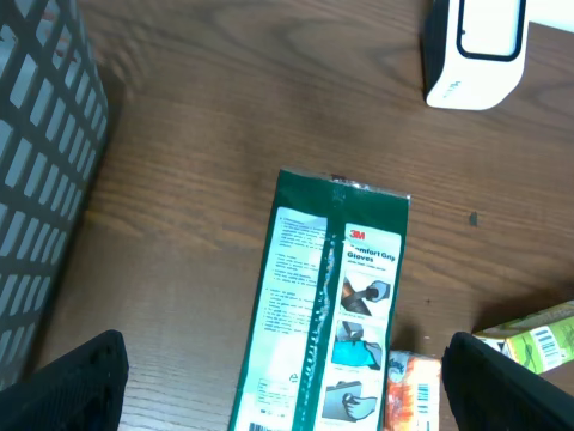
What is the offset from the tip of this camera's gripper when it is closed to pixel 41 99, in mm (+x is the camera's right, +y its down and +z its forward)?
(-134, -98, 117)

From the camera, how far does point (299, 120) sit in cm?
41.5

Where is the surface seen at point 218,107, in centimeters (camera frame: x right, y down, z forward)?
(-7.2, -11.3, 40.4)

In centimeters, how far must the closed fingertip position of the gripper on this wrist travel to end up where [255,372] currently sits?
27.3

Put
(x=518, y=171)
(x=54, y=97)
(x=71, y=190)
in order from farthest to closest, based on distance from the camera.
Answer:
(x=518, y=171) > (x=71, y=190) > (x=54, y=97)

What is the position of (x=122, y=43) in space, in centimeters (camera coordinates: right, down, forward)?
(-17.2, -18.0, 40.2)

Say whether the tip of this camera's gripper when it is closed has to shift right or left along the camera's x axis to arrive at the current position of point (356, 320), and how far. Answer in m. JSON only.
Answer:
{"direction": "right", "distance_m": 0.067}

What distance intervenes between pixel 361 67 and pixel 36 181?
0.348 metres

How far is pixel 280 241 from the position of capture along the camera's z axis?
14.82 inches

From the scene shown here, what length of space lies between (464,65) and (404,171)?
120 millimetres

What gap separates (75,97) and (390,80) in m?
0.328

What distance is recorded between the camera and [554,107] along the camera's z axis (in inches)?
18.62

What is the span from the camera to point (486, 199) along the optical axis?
43.2 cm

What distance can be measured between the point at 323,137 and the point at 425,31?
0.611ft

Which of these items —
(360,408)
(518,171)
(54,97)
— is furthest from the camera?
(518,171)

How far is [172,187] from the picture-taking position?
37.9 cm

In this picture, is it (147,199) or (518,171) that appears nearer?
(147,199)

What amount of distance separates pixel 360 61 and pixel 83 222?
339 mm

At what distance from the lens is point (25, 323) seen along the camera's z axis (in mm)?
275

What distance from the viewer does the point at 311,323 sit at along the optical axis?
0.358 meters

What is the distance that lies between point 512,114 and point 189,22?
0.386m

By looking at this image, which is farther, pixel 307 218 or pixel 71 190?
pixel 307 218

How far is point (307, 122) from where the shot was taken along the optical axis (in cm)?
41.6

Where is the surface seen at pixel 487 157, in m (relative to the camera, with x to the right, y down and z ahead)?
(0.228, -0.066, 0.443)

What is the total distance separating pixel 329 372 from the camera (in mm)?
350

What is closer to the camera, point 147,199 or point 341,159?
point 147,199

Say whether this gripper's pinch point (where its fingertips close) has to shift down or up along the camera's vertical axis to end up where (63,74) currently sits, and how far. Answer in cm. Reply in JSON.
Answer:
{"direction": "up", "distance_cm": 11.9}
